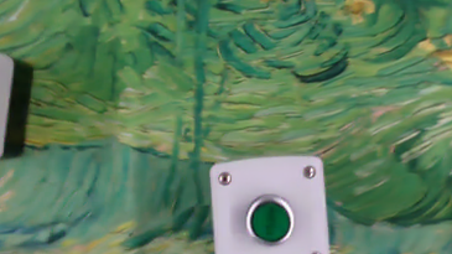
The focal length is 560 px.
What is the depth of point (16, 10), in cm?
41.8
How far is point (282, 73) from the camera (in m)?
0.420
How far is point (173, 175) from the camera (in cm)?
41.7
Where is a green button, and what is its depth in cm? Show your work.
Location: (271, 222)
Endpoints: (251, 215), (290, 228)
Size in the image = sqrt((290 - 251)**2 + (228 - 215)**2) = 41 px
True size ~ 2.4 cm
Depth = focal length * true size / size in the image = 560 * 2.4 / 41 = 32.8 cm
